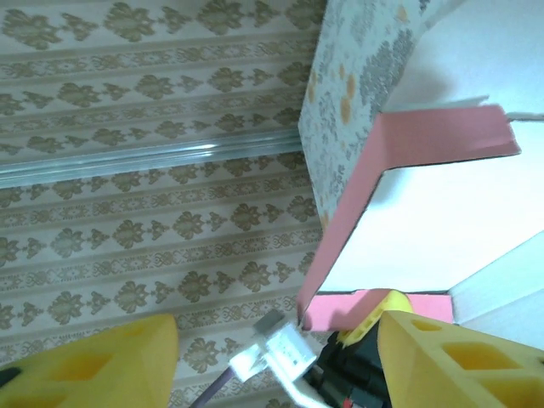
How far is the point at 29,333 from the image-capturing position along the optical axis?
0.68m

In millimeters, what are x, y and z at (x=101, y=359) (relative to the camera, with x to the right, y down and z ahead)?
(-37, 34, 71)

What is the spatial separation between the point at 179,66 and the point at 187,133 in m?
0.21

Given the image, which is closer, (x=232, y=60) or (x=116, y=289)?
(x=232, y=60)

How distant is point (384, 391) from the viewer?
23.4 cm

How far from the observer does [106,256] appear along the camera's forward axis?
73.9cm

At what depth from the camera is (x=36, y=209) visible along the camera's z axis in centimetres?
76.2

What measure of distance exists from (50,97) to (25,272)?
39.0 cm

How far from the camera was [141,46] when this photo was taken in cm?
52.6

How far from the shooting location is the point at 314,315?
25.4 centimetres

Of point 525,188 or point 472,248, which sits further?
point 472,248

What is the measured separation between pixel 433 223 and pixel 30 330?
0.81 metres

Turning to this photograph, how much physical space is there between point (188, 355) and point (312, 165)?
1.553 feet

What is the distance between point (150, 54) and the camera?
0.55 m

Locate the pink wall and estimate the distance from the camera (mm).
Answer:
[408, 144], 106 mm

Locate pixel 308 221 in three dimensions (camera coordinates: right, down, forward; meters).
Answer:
(0.081, 0.042, 0.797)

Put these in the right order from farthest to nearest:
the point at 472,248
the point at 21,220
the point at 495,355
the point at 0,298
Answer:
the point at 21,220, the point at 0,298, the point at 472,248, the point at 495,355

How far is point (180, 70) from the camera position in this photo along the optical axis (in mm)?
589
